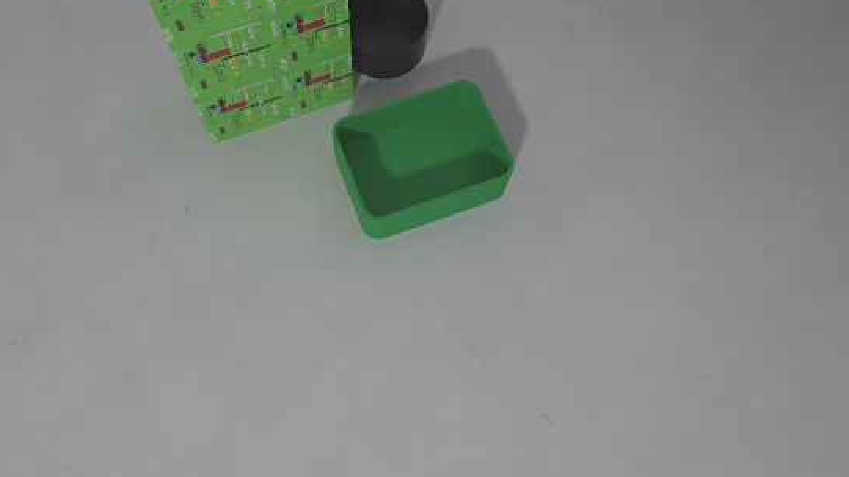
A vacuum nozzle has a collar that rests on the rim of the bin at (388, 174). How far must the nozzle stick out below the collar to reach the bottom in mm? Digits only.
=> 32
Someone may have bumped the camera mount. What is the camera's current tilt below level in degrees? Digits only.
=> 70
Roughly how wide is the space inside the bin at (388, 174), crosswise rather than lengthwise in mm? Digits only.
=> 71
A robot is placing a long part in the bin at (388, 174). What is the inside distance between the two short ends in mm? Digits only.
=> 97
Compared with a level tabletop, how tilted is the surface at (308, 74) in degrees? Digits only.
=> 90
